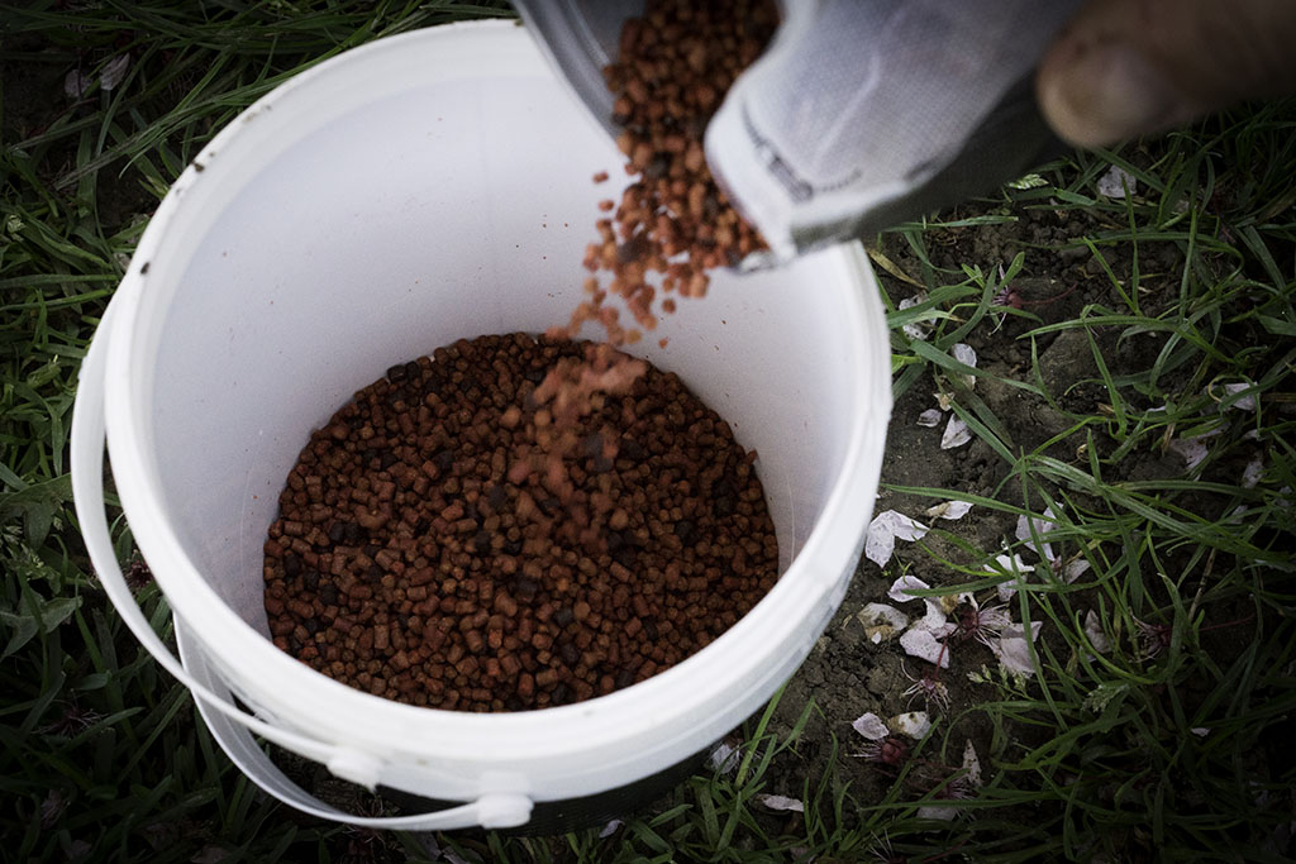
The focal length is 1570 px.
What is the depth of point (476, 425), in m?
0.550
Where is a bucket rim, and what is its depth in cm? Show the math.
Location: (410, 720)
Endpoints: (118, 292), (805, 649)
Size in the image = sqrt((805 - 118)^2 + (649 - 292)^2) = 774 px
Real size ≈ 19.9 cm
Depth = focal length * real size / size in the image = 1570 * 19.9 / 774 = 40.4 cm
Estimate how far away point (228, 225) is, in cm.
45.6
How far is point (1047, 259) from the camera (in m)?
0.611
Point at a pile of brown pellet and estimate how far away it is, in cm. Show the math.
Location: (505, 540)
Endpoints: (268, 552), (766, 518)
Size in the image = sqrt((766 - 268)^2 + (552 - 518)^2) = 499 px
Real size ≈ 16.9 cm
Depth = focal length * real size / size in the image = 1570 * 16.9 / 499 = 53.2 cm
